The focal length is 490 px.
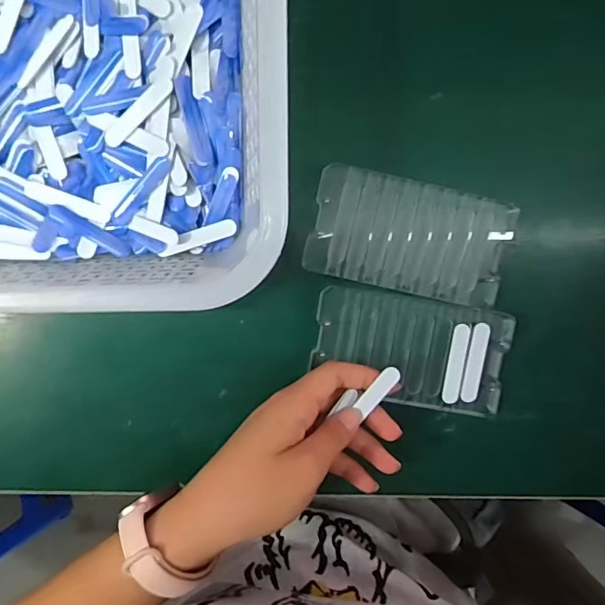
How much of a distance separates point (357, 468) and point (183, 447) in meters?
0.118

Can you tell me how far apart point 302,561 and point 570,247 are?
0.915 ft

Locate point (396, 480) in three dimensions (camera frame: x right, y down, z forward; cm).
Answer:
(6.4, 12.2, 33.2)

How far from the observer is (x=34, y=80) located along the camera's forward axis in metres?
0.290

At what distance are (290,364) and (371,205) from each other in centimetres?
11.4

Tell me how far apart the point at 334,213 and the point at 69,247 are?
0.164 metres

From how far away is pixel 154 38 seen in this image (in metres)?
0.280

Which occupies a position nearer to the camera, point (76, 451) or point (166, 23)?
point (166, 23)

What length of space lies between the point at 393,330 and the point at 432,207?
0.080 meters

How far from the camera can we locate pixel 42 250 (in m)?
0.289

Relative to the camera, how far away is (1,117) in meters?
0.293

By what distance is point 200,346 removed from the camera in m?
0.325

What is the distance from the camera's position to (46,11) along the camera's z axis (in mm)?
286

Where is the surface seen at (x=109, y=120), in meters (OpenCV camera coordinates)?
(-0.113, -0.106, 0.284)

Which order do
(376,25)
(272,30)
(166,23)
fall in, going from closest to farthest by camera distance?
(272,30), (166,23), (376,25)

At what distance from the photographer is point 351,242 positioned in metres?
0.307

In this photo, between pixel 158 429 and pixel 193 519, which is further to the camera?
pixel 158 429

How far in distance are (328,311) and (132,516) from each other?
0.163 meters

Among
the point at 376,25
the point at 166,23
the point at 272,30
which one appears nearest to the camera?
the point at 272,30

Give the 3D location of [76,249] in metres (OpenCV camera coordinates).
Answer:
(-0.138, -0.032, 0.293)

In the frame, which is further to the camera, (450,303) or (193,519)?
(450,303)

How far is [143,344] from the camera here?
32.6 centimetres

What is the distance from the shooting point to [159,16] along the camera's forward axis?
28.0 cm
